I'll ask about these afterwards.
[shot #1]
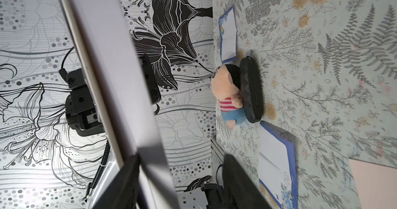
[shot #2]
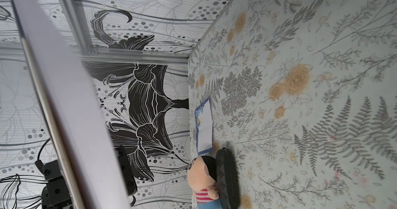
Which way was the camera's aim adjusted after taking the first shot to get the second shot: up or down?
up
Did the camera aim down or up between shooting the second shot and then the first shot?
down
